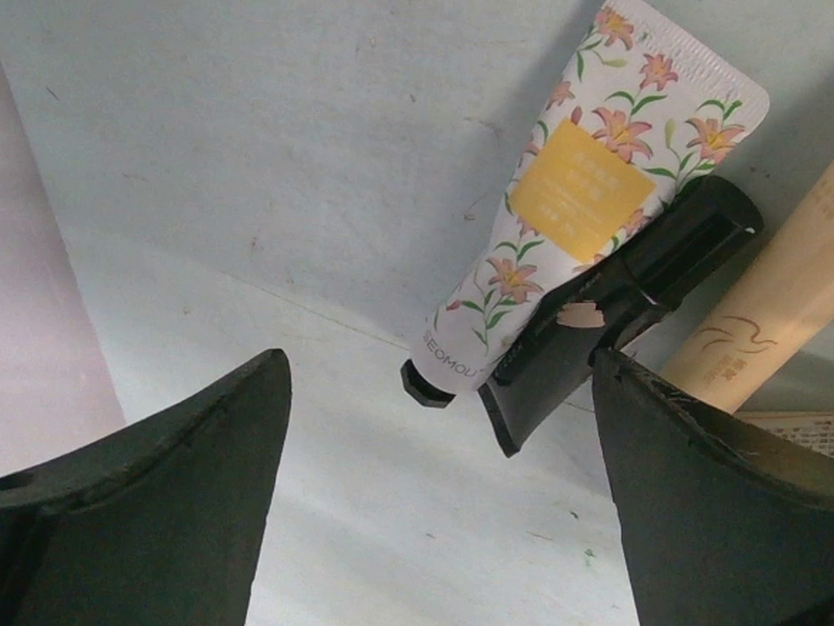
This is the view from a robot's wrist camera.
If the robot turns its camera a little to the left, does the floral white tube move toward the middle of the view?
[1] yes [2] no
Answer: 2
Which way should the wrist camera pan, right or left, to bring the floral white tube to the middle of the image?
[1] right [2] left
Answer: 1
